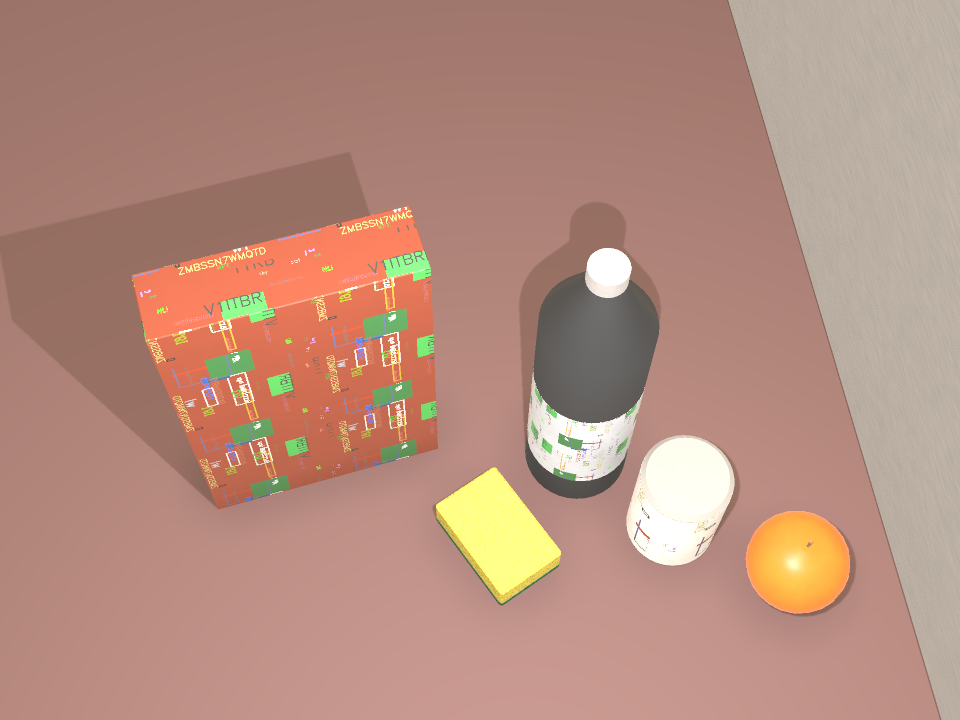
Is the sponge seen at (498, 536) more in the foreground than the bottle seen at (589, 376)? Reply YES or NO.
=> NO
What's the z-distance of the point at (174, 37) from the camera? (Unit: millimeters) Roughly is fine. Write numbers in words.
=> One thousand four hundred seven millimetres
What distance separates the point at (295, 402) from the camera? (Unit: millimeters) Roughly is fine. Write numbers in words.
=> One thousand forty millimetres
